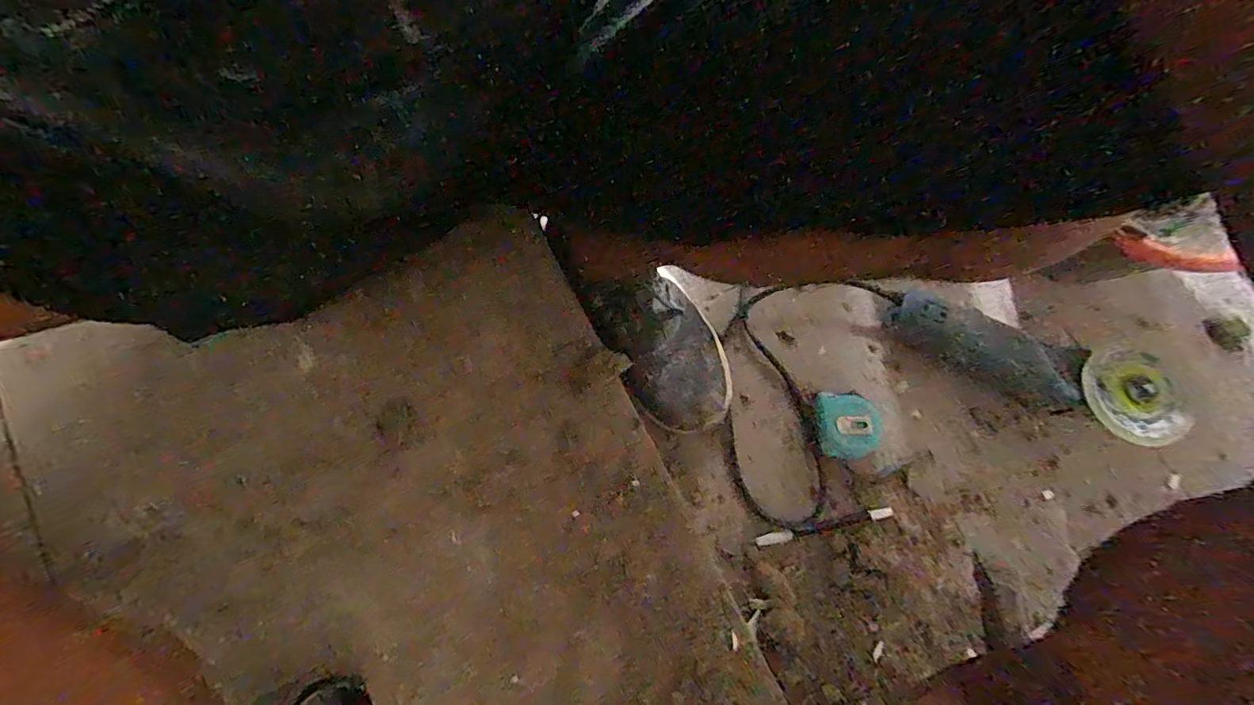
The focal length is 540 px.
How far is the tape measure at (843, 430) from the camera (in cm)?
56.7
